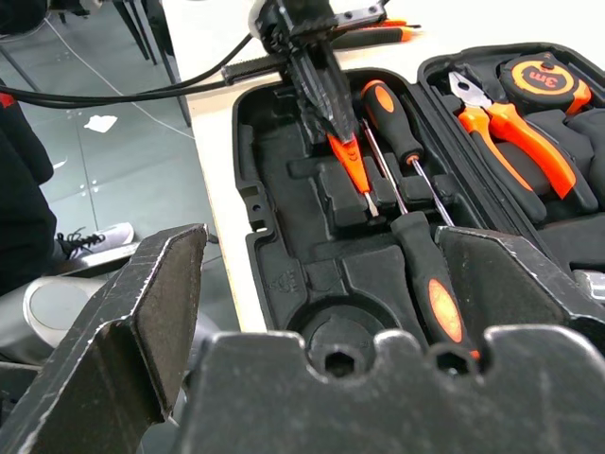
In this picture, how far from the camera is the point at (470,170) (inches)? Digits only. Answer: 9
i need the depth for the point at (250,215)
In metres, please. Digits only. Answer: 0.22
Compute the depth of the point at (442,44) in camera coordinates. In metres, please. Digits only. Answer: 0.37
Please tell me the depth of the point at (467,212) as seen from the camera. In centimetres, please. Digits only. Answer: 23
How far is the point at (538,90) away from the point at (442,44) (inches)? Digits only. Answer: 5
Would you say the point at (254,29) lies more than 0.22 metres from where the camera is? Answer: yes
